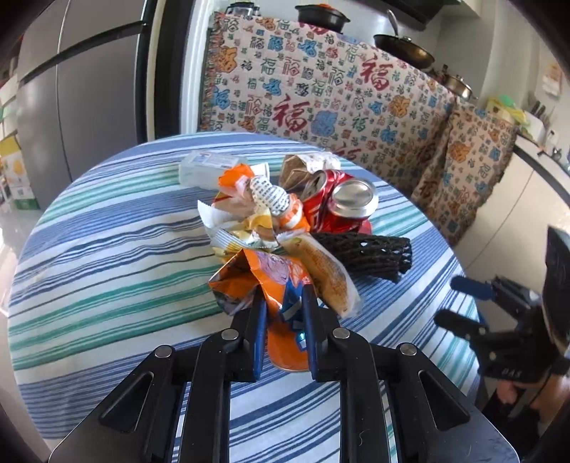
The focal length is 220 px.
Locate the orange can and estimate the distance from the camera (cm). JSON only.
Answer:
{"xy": [281, 285], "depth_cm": 11.4}

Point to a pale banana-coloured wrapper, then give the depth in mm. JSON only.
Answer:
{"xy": [330, 277], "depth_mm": 159}

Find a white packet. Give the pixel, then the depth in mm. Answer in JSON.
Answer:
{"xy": [207, 171], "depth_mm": 247}

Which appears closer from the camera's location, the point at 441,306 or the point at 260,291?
the point at 260,291

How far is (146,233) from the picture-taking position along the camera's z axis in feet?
0.632

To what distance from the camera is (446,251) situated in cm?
29.3

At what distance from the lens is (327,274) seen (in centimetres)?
16.1

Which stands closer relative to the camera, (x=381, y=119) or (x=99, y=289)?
(x=99, y=289)

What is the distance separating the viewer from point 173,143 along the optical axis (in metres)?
0.352

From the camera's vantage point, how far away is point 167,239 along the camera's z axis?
7.64 inches

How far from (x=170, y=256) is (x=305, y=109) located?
0.601 meters

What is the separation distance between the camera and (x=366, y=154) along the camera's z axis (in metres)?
0.731

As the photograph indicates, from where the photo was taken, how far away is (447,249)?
29.8 cm

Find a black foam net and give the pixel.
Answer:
(371, 253)

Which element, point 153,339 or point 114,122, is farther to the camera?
point 114,122

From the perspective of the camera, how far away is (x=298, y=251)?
0.574ft

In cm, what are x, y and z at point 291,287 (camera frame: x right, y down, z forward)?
(0.5, 2.8, 11.8)

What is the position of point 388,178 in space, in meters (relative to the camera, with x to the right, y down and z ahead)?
(0.441, -0.244, 0.821)

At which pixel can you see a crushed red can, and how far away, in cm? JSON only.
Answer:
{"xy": [342, 210], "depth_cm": 22.2}

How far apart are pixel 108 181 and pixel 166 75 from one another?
15.23 inches

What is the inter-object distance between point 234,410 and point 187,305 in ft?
0.286

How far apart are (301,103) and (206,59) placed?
0.313m
